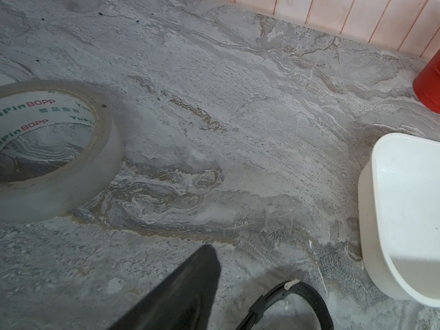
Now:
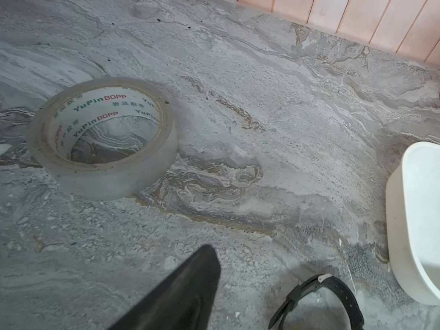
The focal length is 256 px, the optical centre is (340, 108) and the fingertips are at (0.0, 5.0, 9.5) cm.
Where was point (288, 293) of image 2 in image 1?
[252, 305]
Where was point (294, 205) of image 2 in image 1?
[260, 208]
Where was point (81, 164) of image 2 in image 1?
out of view
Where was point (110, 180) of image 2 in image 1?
[33, 199]
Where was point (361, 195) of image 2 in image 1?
[333, 192]
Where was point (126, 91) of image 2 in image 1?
[54, 95]
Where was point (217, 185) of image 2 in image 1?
[171, 194]
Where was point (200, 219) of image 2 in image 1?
[151, 233]
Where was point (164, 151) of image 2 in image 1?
[103, 161]
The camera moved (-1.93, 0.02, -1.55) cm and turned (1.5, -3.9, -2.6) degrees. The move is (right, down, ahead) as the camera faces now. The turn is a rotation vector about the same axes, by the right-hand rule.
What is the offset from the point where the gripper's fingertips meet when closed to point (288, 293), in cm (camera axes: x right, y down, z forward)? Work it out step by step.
Match in image 1: (252, 305)
Lens distortion: small
With the camera's turn undone = (252, 305) rotated by (-1.5, 3.9, 2.6) degrees = (261, 308)
Disparity in x = 261 - 288 = -27 px
Pixels from centre = 261 - 340 = -79 px
Depth = (focal length · move right - pixels from centre · move ahead) / disparity = (256 · (-1.93) - (-79) · (-1.55)) / (-27) = (-494.08 - 122.45) / (-27) = -616.53 / (-27) = 22.8 cm
Right of the camera ≈ -4.6 cm
Down from the camera ≈ 15.5 cm
From the fingertips = (right, down, depth) - fingertips = (-4.6, 15.5, 22.8) - (0.0, 5.0, 9.5) = (-4.6, 10.5, 13.3) cm
Between the fingers? no
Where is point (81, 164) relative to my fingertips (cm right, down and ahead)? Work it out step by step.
Match in image 1: out of view, so can't triangulate
Depth by eye ≈ 19.4 cm
Right of the camera ≈ -19.7 cm
Down from the camera ≈ 4.0 cm
From the fingertips = (right, down, depth) - fingertips = (-19.7, 4.0, 19.4) - (0.0, 5.0, 9.5) = (-19.7, -1.0, 9.9) cm
Between the fingers? no
